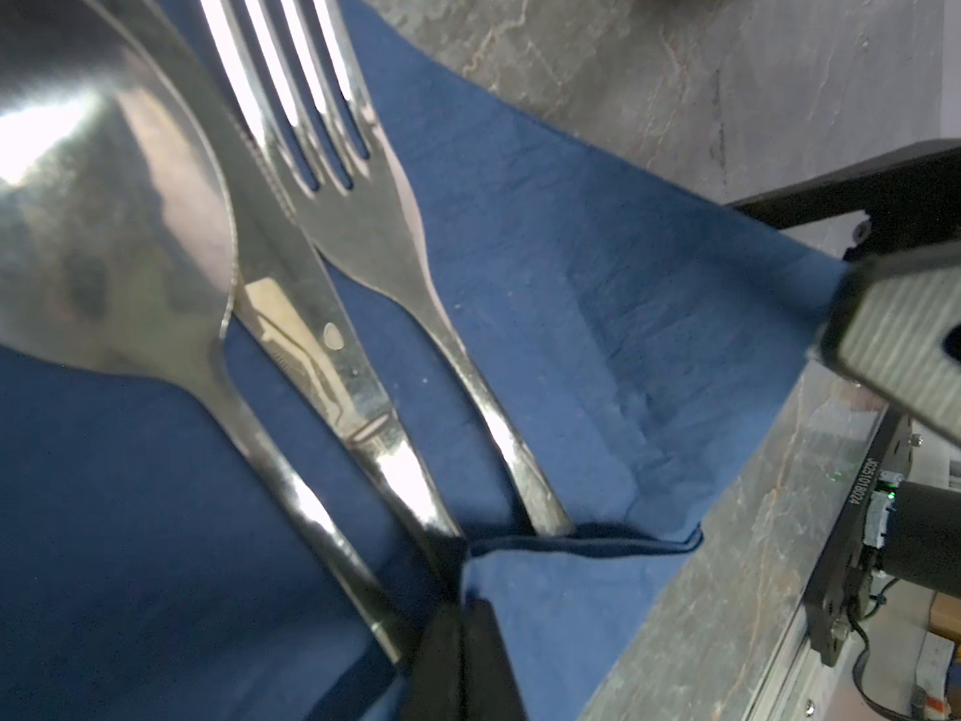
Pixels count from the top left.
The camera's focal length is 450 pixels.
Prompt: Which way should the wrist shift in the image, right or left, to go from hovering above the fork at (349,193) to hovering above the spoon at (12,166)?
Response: left

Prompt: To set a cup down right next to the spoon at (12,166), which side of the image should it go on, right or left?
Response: left

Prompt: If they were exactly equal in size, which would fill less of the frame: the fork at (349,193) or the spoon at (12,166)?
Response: the fork

